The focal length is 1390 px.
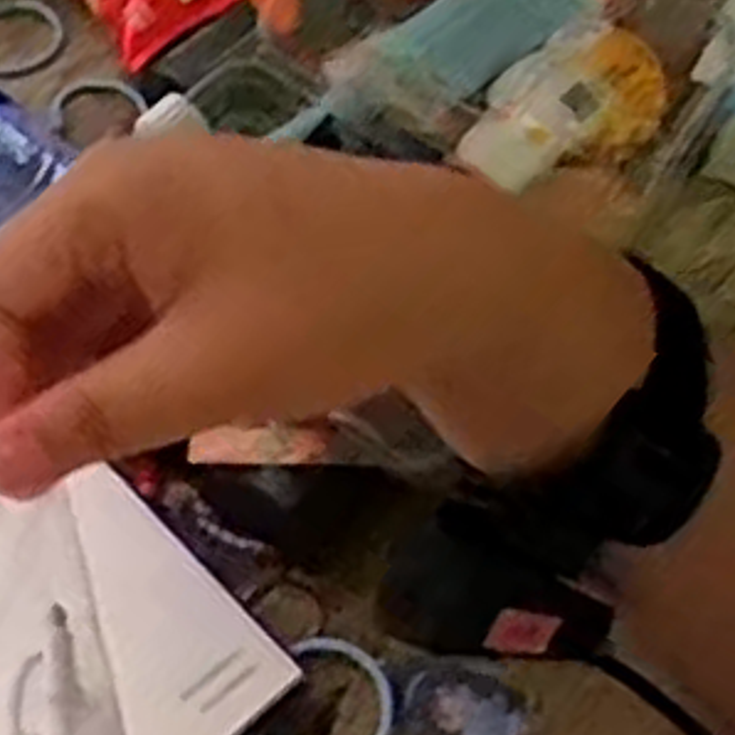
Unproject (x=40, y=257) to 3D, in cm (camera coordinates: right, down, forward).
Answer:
(-7.3, -2.4, 30.4)

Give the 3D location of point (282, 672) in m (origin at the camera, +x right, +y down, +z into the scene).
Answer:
(-0.029, 0.101, 0.479)

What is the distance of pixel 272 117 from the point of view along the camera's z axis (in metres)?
0.55

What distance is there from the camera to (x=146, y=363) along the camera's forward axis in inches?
11.75

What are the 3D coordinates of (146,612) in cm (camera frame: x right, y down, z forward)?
(-7.4, 8.1, 46.9)

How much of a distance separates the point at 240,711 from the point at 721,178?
313 mm

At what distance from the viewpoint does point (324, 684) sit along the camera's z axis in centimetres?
49.4

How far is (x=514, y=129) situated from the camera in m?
0.56

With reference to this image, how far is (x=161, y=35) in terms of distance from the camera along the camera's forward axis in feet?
1.99

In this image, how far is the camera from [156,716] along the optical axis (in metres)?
0.47

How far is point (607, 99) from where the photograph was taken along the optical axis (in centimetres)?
57.1

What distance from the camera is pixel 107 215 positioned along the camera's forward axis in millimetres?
299

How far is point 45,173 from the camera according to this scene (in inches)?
22.55
